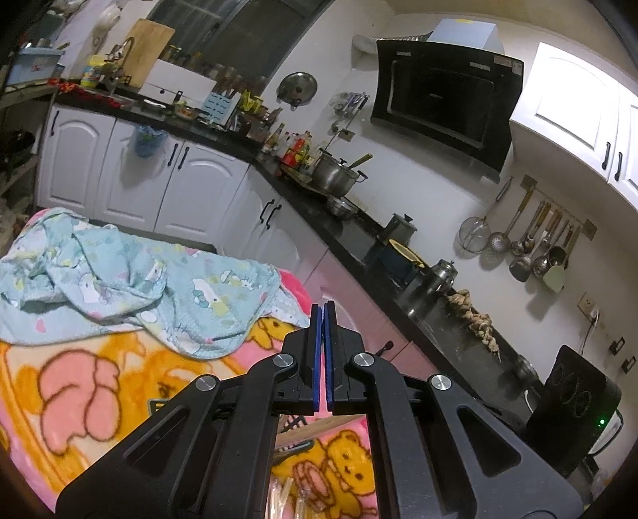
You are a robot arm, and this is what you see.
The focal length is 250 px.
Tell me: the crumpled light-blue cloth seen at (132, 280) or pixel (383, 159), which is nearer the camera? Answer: the crumpled light-blue cloth seen at (132, 280)
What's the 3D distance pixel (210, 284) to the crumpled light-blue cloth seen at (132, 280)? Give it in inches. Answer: ~7.1 inches
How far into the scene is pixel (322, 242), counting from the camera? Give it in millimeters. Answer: ~807 millimeters
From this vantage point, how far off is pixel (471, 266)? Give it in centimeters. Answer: ~93.2 centimeters
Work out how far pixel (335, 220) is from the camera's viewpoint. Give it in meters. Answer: ~0.939 meters
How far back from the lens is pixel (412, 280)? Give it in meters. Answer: ~0.776 meters
